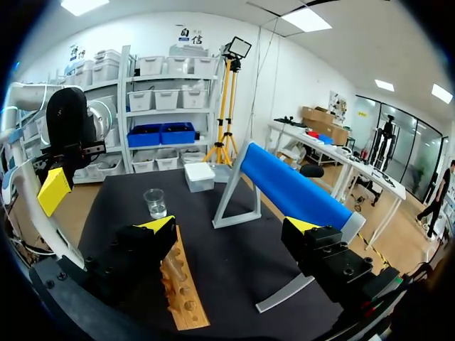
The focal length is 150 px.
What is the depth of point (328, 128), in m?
2.504
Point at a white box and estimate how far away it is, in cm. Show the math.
Pixel: (200, 177)
Endpoints: (185, 178), (215, 175)
Size in pixels = √((215 − 185)² + (178 − 175)²) = 30 px
Physical size ≈ 11.9 cm
Depth = focal length × physical size ÷ size in pixels = 150 × 11.9 ÷ 30 = 59.5 cm
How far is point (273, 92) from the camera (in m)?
2.542
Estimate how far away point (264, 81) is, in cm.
237.8
